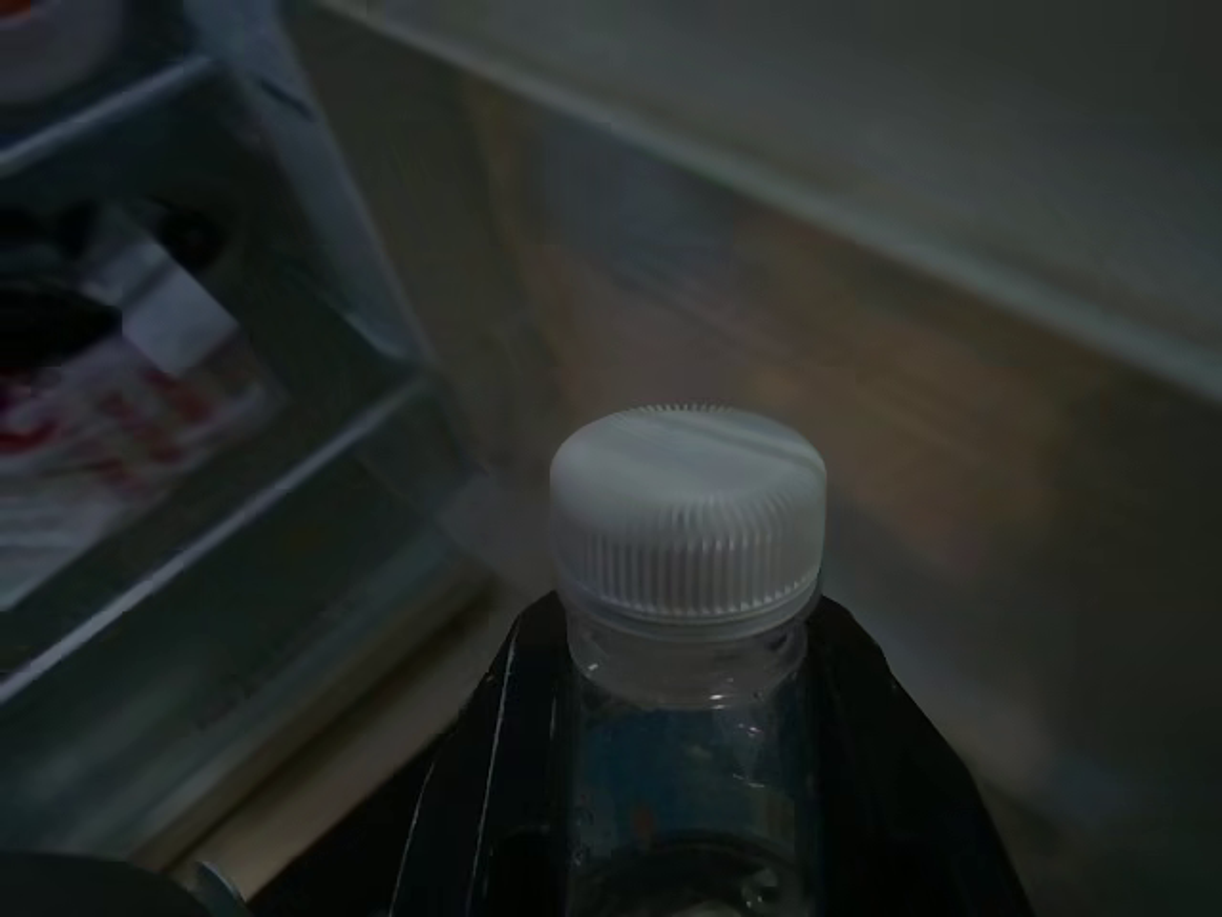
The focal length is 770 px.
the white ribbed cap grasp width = 26 mm
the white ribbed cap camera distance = 68 mm
